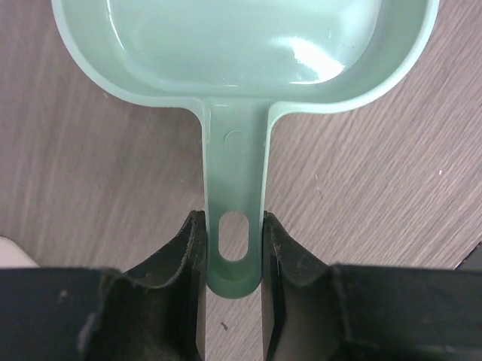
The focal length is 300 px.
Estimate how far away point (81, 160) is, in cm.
16.9
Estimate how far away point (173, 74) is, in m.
0.129
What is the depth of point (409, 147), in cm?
17.1
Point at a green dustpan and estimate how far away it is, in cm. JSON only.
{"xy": [243, 63], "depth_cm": 12.5}
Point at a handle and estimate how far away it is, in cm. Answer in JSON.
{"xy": [235, 125], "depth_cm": 10.7}
